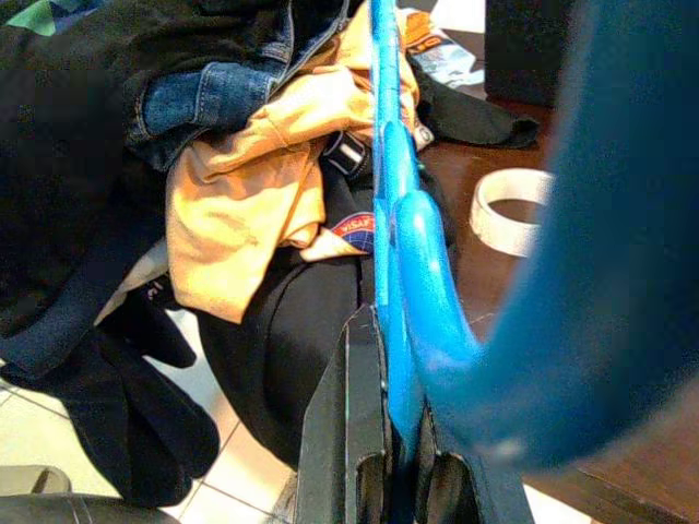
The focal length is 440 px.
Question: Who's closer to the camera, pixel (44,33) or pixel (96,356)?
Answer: pixel (44,33)

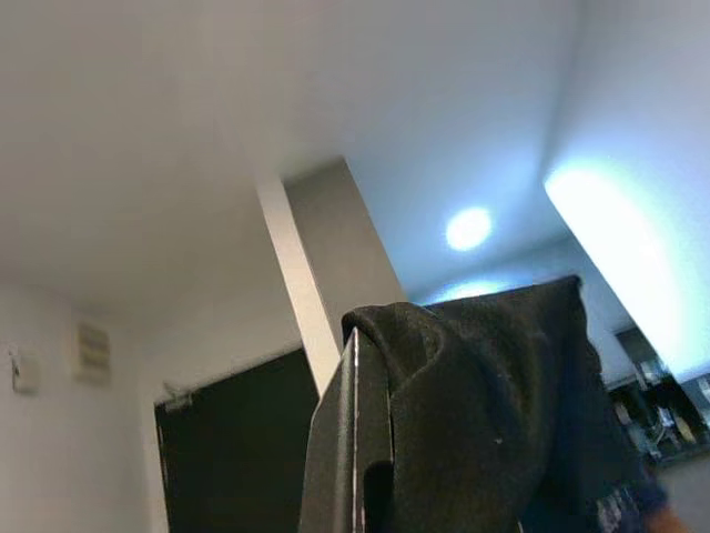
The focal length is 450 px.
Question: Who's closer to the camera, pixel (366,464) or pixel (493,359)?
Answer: pixel (366,464)

